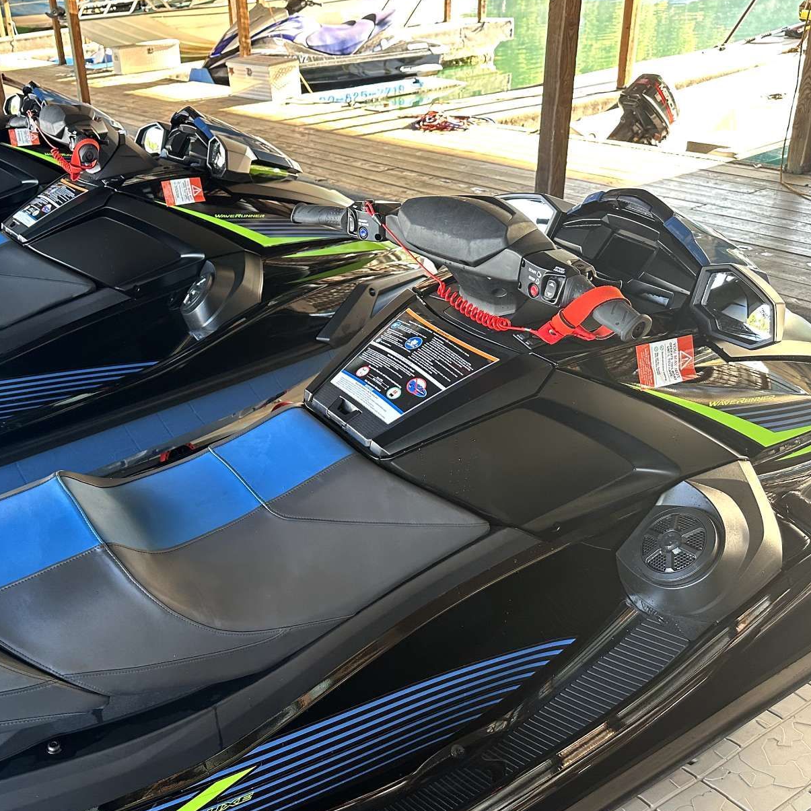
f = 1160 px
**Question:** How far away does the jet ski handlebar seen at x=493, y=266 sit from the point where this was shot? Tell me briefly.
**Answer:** The distance from the camera to the jet ski handlebar seen at x=493, y=266 is 1.84 m.

